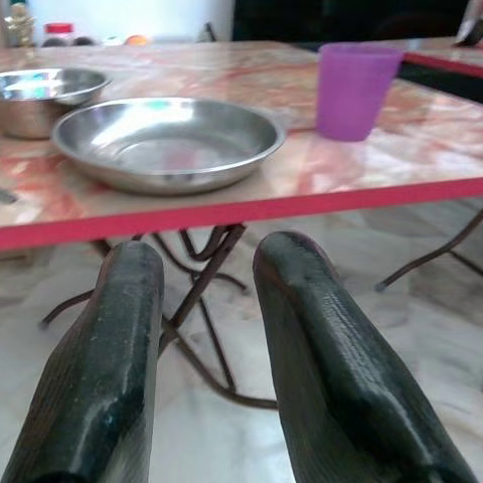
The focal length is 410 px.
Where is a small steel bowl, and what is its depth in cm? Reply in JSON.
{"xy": [150, 145], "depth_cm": 38.5}
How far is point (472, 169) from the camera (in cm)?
35.2
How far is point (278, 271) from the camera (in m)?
0.09
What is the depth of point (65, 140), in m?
0.36
